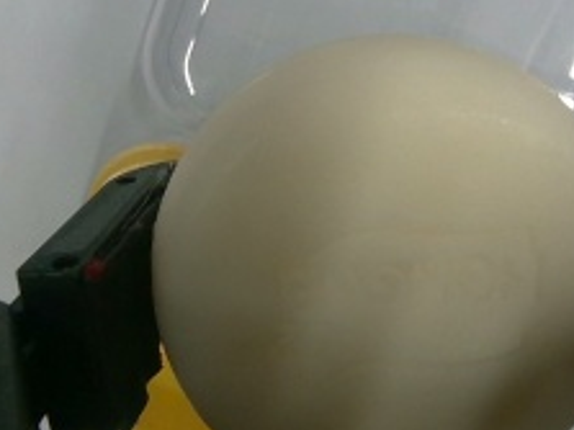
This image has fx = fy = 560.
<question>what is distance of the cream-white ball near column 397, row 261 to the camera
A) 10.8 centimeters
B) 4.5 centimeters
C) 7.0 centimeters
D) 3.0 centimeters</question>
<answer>C</answer>
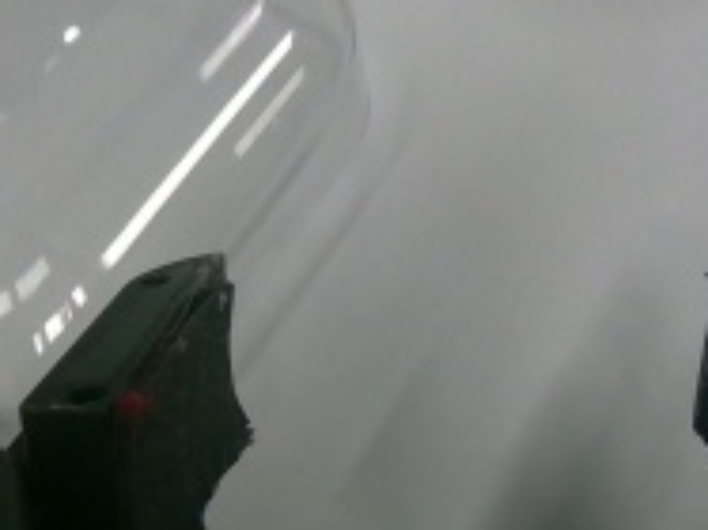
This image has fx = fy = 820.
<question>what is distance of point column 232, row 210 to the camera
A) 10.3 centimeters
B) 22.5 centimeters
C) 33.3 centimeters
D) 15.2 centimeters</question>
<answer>D</answer>
